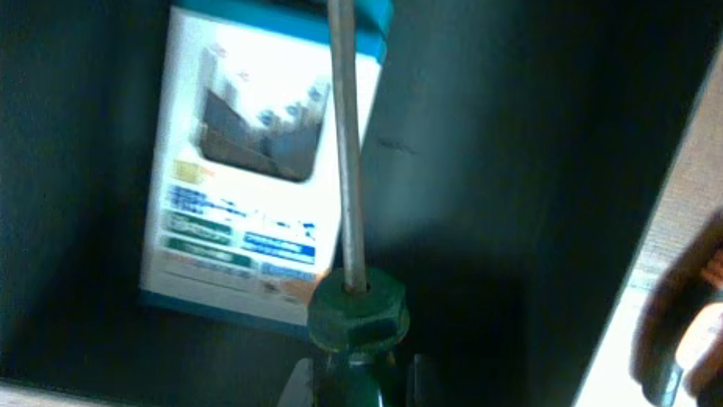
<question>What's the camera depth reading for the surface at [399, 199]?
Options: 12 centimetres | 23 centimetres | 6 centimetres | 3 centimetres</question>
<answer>23 centimetres</answer>
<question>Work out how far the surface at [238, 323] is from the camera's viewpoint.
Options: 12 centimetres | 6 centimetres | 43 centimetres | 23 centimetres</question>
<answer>23 centimetres</answer>
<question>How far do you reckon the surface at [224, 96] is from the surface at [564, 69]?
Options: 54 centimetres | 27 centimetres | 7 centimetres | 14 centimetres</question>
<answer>14 centimetres</answer>
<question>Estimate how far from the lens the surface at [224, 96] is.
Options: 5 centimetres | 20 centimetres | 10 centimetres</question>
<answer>20 centimetres</answer>
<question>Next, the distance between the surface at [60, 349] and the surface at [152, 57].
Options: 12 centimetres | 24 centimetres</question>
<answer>12 centimetres</answer>
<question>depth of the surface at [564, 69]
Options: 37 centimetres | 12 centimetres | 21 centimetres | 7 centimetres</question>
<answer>21 centimetres</answer>
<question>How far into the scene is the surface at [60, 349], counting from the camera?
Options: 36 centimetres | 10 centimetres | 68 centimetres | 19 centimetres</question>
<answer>19 centimetres</answer>
